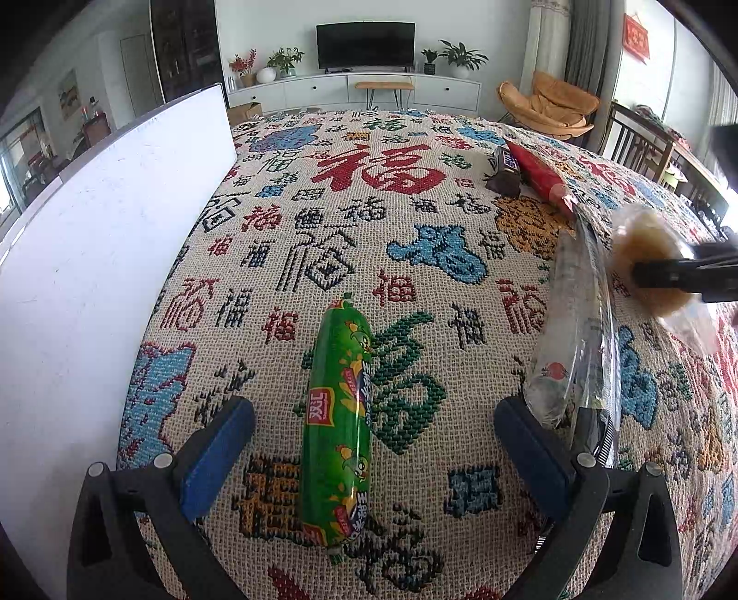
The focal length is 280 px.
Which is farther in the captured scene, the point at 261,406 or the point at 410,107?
the point at 410,107

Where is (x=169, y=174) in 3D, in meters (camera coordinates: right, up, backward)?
(-0.144, 0.101, -0.143)

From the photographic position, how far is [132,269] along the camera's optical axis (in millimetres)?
118

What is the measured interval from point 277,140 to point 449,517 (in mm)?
403

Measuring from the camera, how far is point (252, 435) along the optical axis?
0.10 metres

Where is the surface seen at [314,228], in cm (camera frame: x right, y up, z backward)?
(-3.9, 5.9, -17.9)

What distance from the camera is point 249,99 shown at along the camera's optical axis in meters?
1.92

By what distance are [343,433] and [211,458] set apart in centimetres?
4.3

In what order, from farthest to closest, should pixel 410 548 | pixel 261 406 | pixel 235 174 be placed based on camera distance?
1. pixel 235 174
2. pixel 261 406
3. pixel 410 548

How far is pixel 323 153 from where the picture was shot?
0.858ft

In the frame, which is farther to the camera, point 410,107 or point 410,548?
point 410,107

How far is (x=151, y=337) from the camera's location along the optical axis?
0.13m

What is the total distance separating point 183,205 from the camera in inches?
6.70

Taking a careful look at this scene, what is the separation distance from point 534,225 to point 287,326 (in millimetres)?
191

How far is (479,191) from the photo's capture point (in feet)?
0.70

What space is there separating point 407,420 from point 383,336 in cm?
4.0

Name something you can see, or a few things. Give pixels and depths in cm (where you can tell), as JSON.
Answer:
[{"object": "white board", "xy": [92, 258]}, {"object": "green sausage", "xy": [339, 424], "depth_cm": 8.6}]

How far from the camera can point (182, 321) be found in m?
0.14
